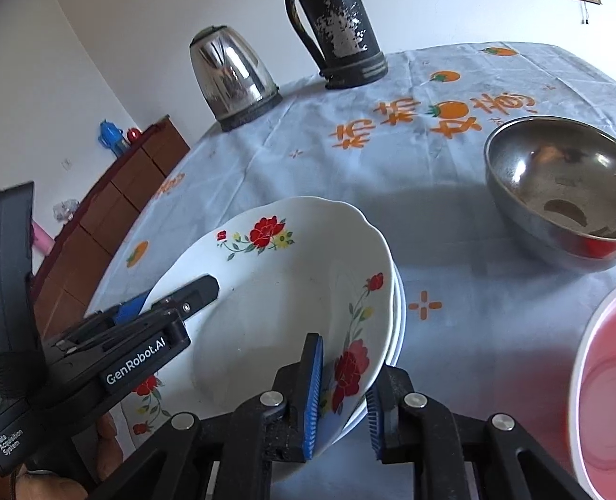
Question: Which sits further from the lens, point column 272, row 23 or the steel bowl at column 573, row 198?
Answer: Point column 272, row 23 is deeper.

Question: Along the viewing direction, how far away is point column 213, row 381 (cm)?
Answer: That's 16.0cm.

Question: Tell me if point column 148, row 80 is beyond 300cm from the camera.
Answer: No

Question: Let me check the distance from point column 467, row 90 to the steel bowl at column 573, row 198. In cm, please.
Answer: roughly 28.8cm

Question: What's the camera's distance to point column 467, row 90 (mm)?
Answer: About 332mm from the camera.

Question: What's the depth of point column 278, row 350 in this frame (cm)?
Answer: I'd say 15.5cm.

